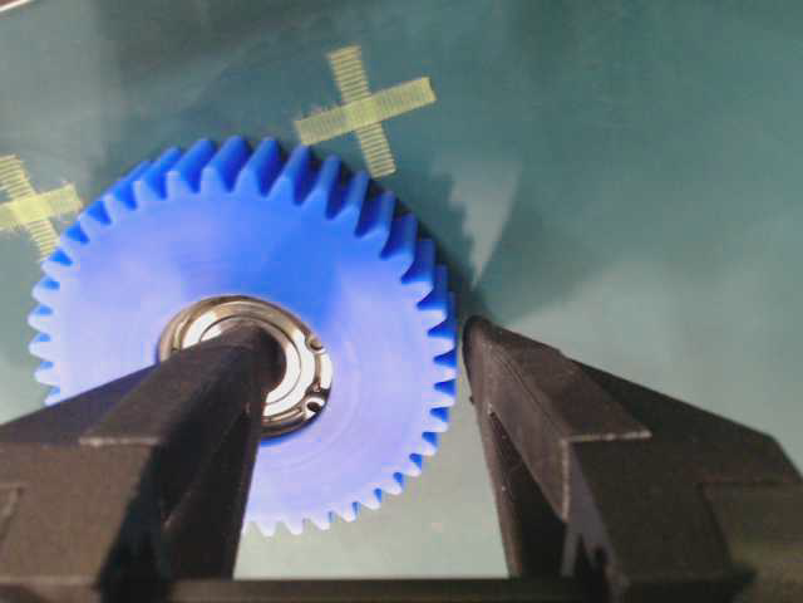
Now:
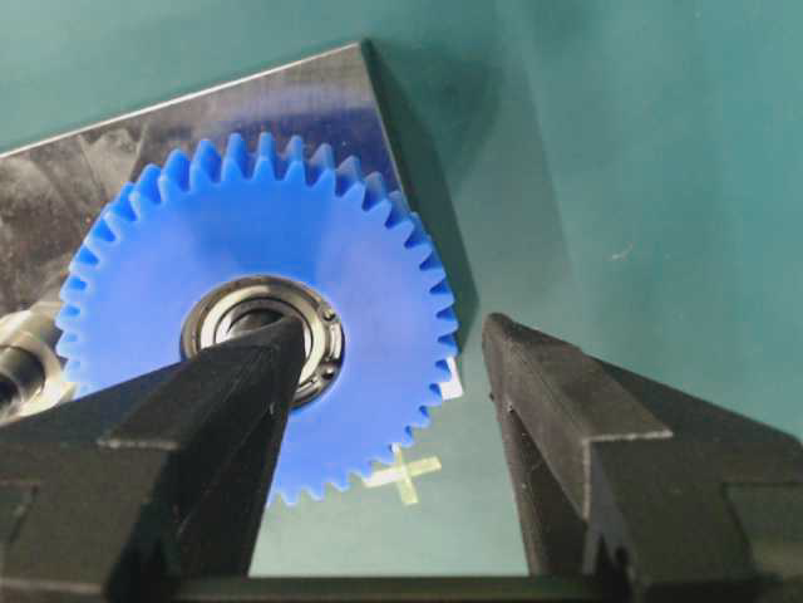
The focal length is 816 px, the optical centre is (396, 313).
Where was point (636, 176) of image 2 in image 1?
out of view
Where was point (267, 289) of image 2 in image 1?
moved
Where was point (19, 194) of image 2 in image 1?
out of view
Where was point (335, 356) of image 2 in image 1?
moved
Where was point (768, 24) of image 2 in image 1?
out of view
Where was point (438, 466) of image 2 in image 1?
[431, 95]
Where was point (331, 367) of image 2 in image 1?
moved
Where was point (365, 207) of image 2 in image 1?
moved
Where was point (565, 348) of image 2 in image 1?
on the gripper
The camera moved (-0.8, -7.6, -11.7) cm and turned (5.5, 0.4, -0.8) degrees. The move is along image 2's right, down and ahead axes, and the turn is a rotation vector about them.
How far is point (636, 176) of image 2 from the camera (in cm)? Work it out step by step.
In image 1: out of view, so can't triangulate
Depth by eye ≈ 23.0 cm
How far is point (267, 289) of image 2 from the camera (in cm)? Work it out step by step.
In image 1: it moved, so can't triangulate
Depth by eye ≈ 15.6 cm
